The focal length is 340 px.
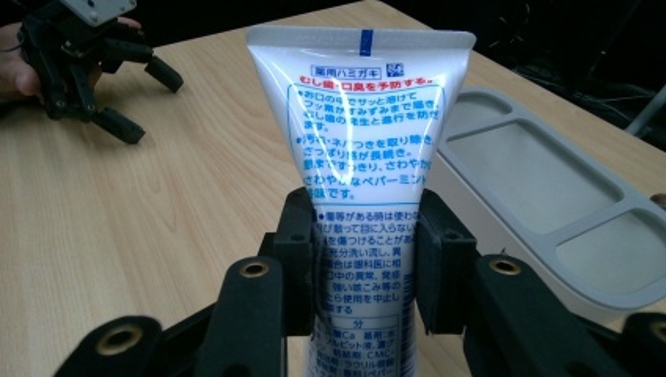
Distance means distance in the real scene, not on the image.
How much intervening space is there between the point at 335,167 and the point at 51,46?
0.345 m

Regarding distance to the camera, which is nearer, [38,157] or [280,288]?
[280,288]

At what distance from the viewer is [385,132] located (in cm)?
8.3

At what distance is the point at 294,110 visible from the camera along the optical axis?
8.5 centimetres

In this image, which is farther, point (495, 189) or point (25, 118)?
point (25, 118)

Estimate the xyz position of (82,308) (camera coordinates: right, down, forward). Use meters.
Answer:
(-0.171, 0.083, 0.232)

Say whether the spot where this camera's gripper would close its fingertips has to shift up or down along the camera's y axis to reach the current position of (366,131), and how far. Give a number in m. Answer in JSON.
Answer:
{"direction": "up", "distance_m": 0.020}

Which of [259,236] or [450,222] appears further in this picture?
[259,236]

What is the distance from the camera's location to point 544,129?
0.204 metres

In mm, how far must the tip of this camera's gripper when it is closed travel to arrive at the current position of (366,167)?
32

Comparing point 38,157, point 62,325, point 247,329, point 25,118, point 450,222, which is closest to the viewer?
point 247,329

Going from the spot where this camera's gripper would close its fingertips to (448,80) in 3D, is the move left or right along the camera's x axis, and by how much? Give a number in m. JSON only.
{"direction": "right", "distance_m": 0.019}

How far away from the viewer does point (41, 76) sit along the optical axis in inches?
11.67

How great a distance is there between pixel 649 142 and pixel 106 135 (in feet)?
6.597

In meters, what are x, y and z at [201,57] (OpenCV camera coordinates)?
(-0.178, -0.179, 0.464)

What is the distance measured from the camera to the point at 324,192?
0.273 ft

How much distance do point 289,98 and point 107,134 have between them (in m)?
0.349

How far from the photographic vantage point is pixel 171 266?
25.6 cm

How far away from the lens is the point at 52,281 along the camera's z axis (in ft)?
0.799

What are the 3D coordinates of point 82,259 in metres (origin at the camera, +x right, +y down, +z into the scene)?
(-0.189, 0.054, 0.256)

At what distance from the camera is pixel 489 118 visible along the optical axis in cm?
21.2

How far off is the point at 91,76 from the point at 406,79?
38.4cm

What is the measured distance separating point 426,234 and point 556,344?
1.33 inches

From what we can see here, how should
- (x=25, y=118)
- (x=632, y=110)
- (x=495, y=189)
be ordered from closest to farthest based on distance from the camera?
(x=495, y=189), (x=25, y=118), (x=632, y=110)

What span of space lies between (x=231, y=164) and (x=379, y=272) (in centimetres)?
27.4

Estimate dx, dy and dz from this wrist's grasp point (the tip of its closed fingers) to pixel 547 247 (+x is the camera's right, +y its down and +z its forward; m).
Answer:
(0.084, 0.019, 0.034)

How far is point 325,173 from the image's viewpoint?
83mm
